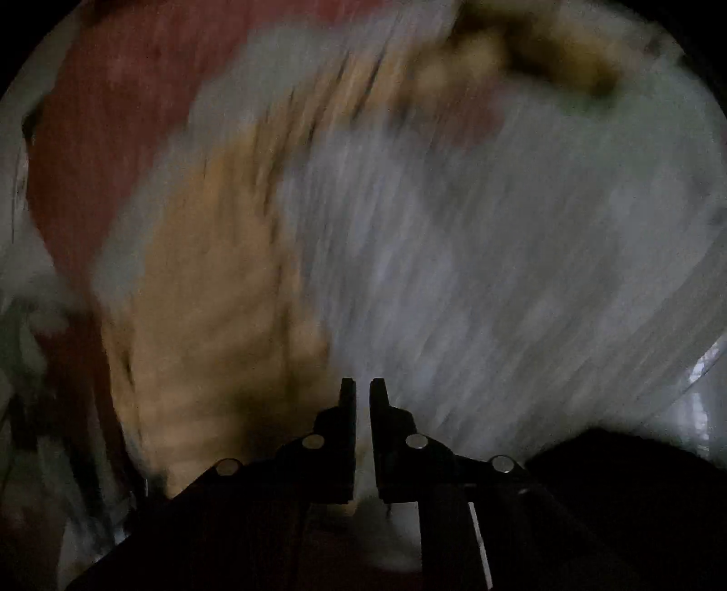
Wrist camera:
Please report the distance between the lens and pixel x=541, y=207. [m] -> 0.114 m.
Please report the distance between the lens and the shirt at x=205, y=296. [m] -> 0.224 m.
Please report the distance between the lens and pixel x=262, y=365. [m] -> 0.195 m.
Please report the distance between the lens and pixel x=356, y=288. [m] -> 0.180 m.
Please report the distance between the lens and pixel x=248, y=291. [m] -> 0.212 m.
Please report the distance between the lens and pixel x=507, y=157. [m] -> 0.123 m.
